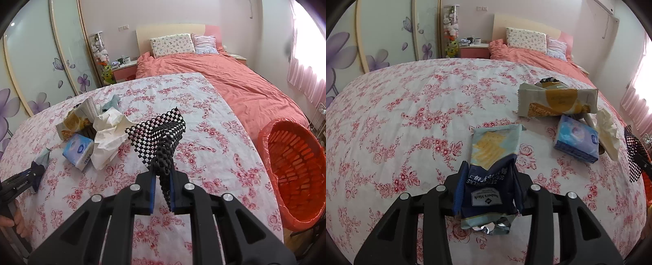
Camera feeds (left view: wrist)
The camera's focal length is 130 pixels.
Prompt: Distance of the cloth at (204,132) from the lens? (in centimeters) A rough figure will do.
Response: 21 centimeters

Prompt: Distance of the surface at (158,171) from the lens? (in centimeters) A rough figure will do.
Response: 10 centimeters

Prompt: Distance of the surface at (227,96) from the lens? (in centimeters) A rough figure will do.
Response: 74 centimeters

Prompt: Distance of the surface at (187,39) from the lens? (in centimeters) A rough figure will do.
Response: 159 centimeters

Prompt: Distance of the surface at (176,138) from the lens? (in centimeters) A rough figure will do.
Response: 14 centimeters

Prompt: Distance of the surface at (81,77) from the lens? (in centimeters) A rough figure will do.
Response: 149 centimeters

